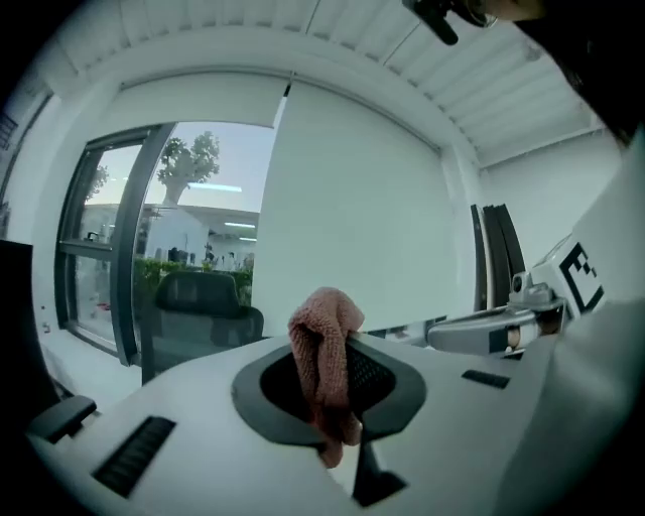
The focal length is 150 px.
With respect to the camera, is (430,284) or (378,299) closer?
(378,299)

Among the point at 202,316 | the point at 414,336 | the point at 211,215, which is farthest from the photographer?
the point at 414,336

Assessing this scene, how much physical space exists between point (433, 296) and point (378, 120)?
1.603 metres

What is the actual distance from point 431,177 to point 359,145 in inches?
33.91

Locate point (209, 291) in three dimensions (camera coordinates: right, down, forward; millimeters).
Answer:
(-449, 138, 516)

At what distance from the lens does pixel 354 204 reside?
87.4 centimetres

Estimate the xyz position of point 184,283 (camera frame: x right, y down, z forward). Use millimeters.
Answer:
(-548, 106, 482)

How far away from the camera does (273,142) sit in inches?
28.95

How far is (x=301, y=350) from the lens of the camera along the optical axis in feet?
0.259

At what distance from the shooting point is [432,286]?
3.579ft

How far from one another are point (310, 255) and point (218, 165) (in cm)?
75.5

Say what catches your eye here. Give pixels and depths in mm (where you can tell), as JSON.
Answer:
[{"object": "cloth", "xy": [325, 369]}, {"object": "chair", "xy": [197, 308], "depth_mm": 481}]

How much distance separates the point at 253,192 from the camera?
0.756 meters

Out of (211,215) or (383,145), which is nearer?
(211,215)

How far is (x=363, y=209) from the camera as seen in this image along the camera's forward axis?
89.4 centimetres

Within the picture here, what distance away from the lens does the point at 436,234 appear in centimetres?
114.9

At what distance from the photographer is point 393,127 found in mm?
1088

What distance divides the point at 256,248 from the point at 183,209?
522 mm
